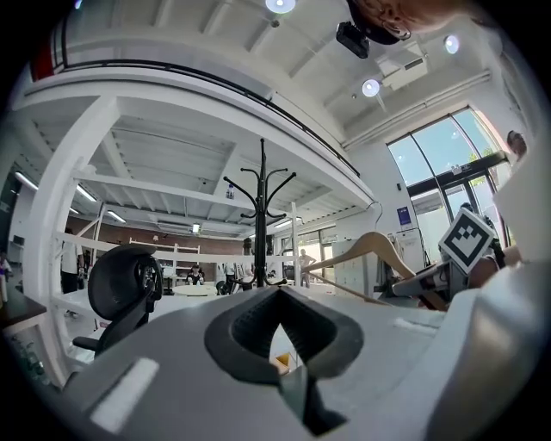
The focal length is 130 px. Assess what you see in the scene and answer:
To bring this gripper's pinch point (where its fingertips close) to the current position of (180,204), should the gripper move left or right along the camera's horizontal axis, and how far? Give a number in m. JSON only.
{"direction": "left", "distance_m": 0.813}

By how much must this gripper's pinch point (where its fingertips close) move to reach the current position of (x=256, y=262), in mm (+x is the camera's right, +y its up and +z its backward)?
(-99, -132, -438)

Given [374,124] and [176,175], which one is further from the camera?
[374,124]

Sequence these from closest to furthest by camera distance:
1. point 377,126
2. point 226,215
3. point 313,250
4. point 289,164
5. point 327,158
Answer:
point 226,215, point 289,164, point 327,158, point 377,126, point 313,250

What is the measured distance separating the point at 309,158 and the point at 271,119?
27.56 inches

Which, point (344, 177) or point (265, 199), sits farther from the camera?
point (344, 177)

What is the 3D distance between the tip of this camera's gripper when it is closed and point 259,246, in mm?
469

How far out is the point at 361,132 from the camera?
3.29 metres

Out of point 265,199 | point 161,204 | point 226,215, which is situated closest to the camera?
point 265,199

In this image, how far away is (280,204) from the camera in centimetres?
344.9

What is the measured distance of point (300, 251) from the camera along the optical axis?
16.060ft

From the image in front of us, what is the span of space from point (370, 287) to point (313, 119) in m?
4.93

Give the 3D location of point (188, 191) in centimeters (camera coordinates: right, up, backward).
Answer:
(-59.9, 19.4, -77.7)

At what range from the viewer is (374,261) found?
2.98m

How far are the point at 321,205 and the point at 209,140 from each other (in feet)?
10.26

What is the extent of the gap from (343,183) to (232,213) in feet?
6.50

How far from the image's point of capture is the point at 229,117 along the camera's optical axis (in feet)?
3.37

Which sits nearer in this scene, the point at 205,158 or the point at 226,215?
the point at 226,215

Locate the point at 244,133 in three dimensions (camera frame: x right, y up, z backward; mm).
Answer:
(-331, 881, -1149)

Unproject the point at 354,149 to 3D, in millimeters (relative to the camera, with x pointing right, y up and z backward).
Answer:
(2657, 2431, -3757)

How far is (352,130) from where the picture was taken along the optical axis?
354.7cm

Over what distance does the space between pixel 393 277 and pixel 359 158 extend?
3.66 m

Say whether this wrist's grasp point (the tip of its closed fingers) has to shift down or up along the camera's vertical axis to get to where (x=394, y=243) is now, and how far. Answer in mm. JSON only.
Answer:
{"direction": "down", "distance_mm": 516}

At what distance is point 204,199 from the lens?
2.726 ft

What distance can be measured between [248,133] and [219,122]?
308 millimetres

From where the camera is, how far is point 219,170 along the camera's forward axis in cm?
202.9

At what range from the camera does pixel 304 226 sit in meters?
5.13
